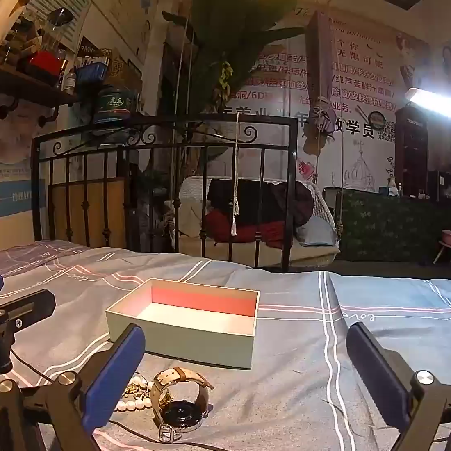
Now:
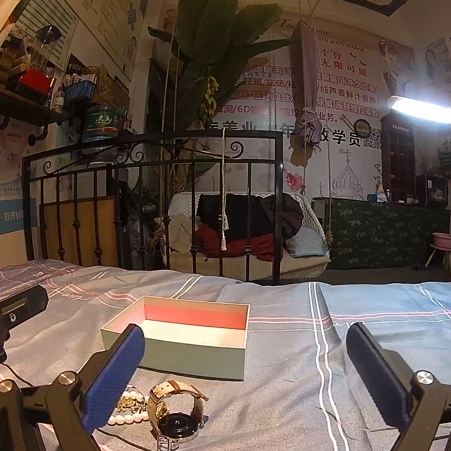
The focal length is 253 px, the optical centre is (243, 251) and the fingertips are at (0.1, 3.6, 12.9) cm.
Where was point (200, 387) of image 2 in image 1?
[206, 375]
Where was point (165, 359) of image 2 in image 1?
[171, 344]
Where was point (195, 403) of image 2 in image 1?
[200, 391]
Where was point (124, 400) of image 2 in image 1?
[127, 386]
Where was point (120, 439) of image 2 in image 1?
[121, 427]
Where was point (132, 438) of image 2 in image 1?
[133, 425]
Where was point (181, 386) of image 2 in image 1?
[187, 374]
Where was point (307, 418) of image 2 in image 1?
[314, 412]
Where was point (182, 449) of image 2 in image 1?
[184, 439]
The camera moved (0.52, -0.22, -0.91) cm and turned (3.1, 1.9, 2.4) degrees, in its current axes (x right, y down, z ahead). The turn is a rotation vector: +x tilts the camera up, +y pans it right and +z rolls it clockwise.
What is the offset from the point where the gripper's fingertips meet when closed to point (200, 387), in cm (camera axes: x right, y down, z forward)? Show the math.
Same point in image 1: (206, 375)
Lens distortion: too large to triangulate
Depth ≈ 26.6 cm
Right of the camera ≈ -5.1 cm
Down from the camera ≈ 16.2 cm
Offset = (right, down, depth) − fingertips = (-5.1, 16.2, 26.6) − (0.1, 3.6, 12.9) = (-5.2, 12.6, 13.7) cm
Between the fingers? no
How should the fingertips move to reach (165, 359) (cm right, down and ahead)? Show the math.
Same point in image 1: (171, 344)
Lens distortion: too large to triangulate
Depth ≈ 28.8 cm
Right of the camera ≈ -9.9 cm
Down from the camera ≈ 13.7 cm
Offset = (right, down, depth) − fingertips = (-9.9, 13.7, 28.8) − (0.1, 3.6, 12.9) = (-10.0, 10.1, 15.9) cm
Between the fingers? no
